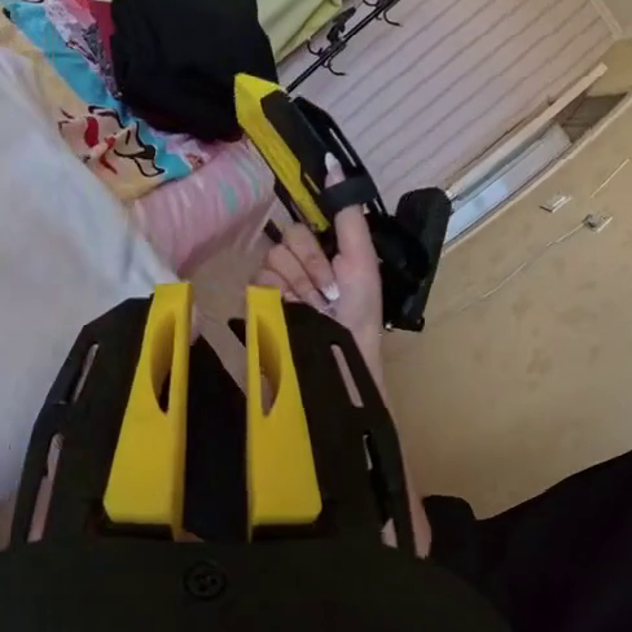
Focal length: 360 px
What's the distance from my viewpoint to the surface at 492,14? The z-distance from the camera to the surface at 492,14 is 168.3 cm.
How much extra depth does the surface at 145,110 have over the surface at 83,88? With the surface at 83,88 set to zero depth, the surface at 145,110 sits at 7.5 cm.
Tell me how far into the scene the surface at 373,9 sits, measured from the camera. By my estimate, the surface at 373,9 is 158.4 cm from the camera.
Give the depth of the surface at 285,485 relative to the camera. The camera's distance to the surface at 285,485 comes out to 6.8 cm.
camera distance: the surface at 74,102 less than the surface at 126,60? Yes.
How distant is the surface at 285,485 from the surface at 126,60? The Euclidean distance from the surface at 126,60 to the surface at 285,485 measures 62.3 cm.
